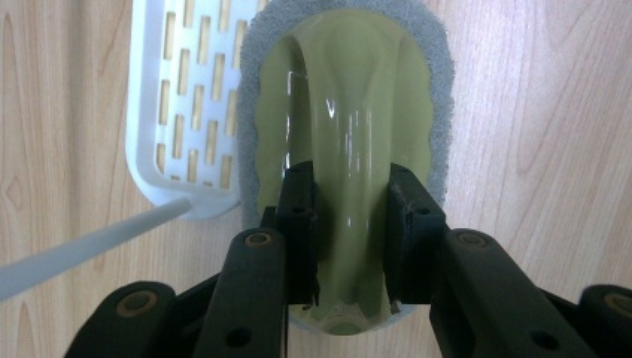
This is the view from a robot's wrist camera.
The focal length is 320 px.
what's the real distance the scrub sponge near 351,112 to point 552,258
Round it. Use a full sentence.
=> Point 552,258 lies at a distance from the scrub sponge near 351,112 of about 14 centimetres.
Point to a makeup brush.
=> I can't see the makeup brush here.
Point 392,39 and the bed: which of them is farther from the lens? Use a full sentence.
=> I can't find the bed in this picture.
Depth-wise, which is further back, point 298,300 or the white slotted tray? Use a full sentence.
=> Comparing the white slotted tray and point 298,300, the more distant object is the white slotted tray.
